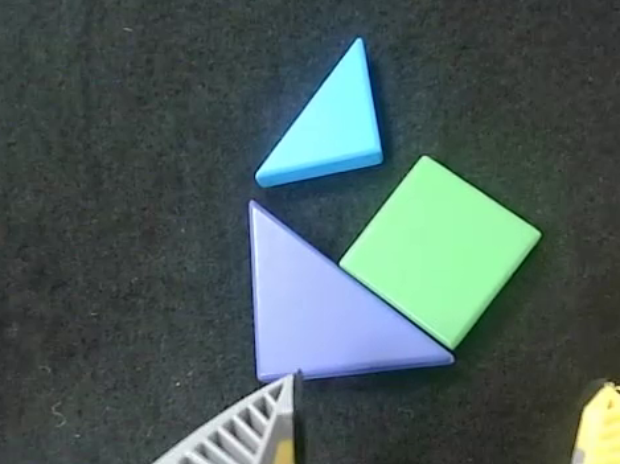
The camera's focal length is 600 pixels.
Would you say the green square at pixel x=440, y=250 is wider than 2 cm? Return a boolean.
true
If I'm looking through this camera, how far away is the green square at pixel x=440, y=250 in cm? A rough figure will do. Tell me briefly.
The green square at pixel x=440, y=250 sits about 14 cm away.
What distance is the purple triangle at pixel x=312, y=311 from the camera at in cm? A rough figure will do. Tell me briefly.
Around 14 cm.
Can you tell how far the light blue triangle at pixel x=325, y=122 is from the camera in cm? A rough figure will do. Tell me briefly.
Estimated at 15 cm.
